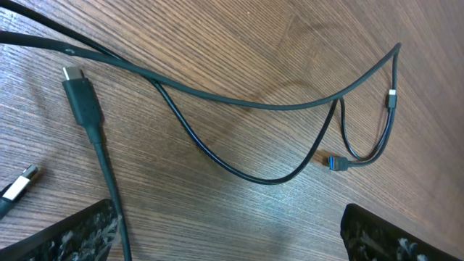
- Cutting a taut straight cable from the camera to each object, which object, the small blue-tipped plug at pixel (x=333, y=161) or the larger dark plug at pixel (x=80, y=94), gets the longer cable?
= the small blue-tipped plug
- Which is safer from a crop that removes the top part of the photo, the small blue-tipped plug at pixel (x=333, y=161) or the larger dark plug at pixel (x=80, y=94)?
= the small blue-tipped plug
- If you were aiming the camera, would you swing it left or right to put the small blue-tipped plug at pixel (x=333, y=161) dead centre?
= right
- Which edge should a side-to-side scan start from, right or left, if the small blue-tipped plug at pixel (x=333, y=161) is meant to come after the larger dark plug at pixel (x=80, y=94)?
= left
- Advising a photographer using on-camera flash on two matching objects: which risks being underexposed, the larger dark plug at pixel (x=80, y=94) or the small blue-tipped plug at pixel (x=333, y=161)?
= the small blue-tipped plug
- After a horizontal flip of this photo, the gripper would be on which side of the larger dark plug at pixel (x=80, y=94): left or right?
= left
